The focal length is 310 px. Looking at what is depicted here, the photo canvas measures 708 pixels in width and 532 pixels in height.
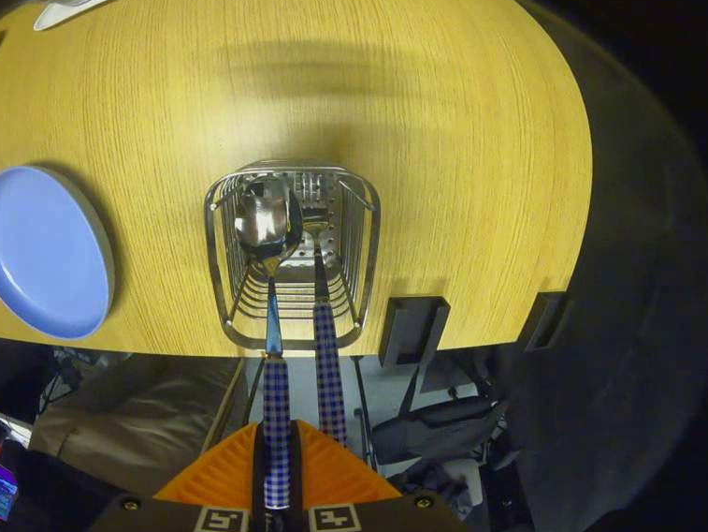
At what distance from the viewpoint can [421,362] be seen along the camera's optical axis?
286mm

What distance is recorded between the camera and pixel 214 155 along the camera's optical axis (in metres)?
0.198

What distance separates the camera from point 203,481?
2.60 inches

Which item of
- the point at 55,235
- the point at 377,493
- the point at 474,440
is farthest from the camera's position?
the point at 474,440

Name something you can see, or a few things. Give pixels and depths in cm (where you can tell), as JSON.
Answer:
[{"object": "wire cutlery holder", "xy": [225, 237]}, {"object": "wooden bench", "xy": [328, 78], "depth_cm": 18.3}, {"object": "spoon", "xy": [265, 223]}]

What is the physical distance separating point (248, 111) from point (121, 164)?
0.114 m

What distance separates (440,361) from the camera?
119.3 centimetres

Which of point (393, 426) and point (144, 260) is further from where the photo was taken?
point (393, 426)

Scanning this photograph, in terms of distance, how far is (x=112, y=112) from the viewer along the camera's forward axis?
160 mm

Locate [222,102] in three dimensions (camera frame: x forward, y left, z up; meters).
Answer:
(0.180, 0.084, 0.141)

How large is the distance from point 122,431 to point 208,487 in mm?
333

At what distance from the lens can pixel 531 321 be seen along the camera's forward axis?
30.4 centimetres

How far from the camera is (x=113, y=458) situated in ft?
0.663

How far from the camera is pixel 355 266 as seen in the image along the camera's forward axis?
0.773 ft

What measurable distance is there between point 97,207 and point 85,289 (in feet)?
0.317

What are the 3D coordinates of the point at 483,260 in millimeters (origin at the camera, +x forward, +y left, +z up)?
(266, -120, 9)

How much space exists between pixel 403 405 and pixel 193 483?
0.948 m

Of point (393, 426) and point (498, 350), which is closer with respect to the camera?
point (393, 426)
